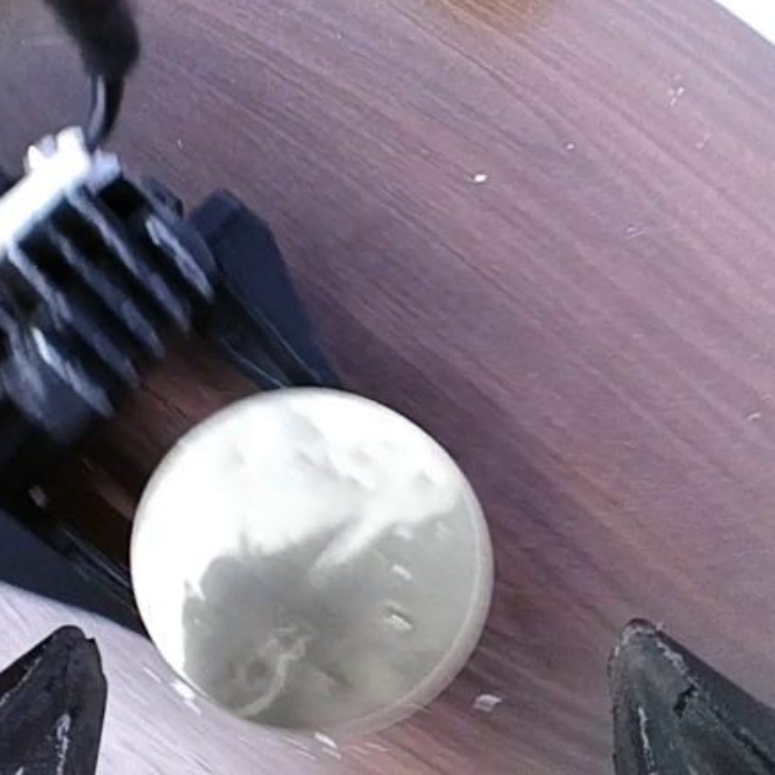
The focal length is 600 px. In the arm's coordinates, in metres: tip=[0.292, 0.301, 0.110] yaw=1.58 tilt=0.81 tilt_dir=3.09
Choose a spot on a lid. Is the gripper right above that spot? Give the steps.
Lid: pixel (310, 552)
Where the gripper would land: (344, 648)
Gap right in the image: about -0.008 m
Gap up in the image: about 0.022 m
Image right, in the arm's axes = (cos(yaw), sin(yaw)) = (cos(1.58), sin(1.58)) = (-0.009, 1.000)
Image up, in the arm's axes = (-sin(yaw), cos(yaw)) = (-1.000, -0.009)
Move = gap right * image right + gap up * image up = -0.008 * (-0.009, 1.000) + 0.022 * (-1.000, -0.009) = (-0.022, -0.008) m
Target = tip + move = (0.292, 0.301) + (-0.022, -0.008) = (0.270, 0.293) m
Length of the move = sqrt((-0.022)^2 + (-0.008)^2) = 0.023 m
Lined up (within 0.02 m)? 0.023 >= 0.02, so no
